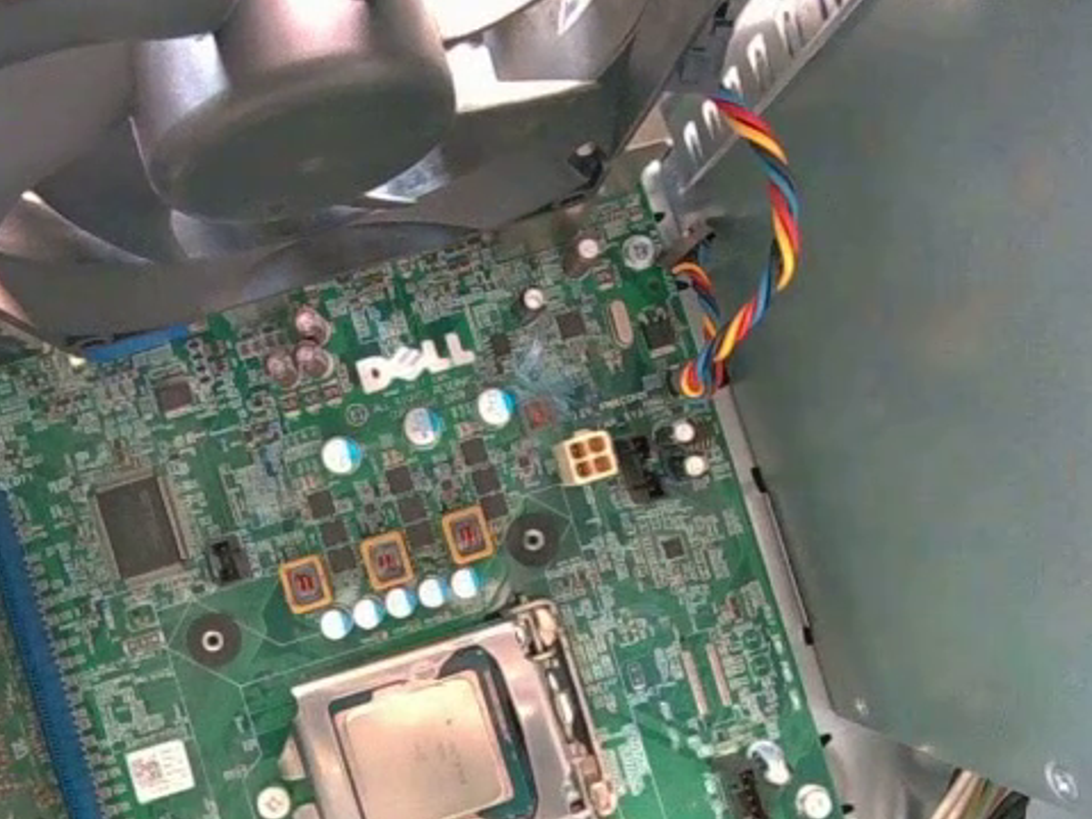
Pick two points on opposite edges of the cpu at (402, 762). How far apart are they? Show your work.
Real size: about 3.3 cm
Edge pixels: (349, 779), (494, 733)
Size in the image = sqrt((494 - 349)^2 + (779 - 733)^2) = 152 px
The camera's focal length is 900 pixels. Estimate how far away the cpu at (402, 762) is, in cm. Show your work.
Distance = focal length * real size / size in the image = 900 * 3.3 / 152 = 19.5 cm
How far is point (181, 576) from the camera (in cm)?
20.2
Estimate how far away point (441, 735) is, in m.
0.197
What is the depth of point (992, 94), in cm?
11.5
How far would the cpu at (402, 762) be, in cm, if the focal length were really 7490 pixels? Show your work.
Distance = focal length * real size / size in the image = 7490 * 3.3 / 152 = 162.6 cm
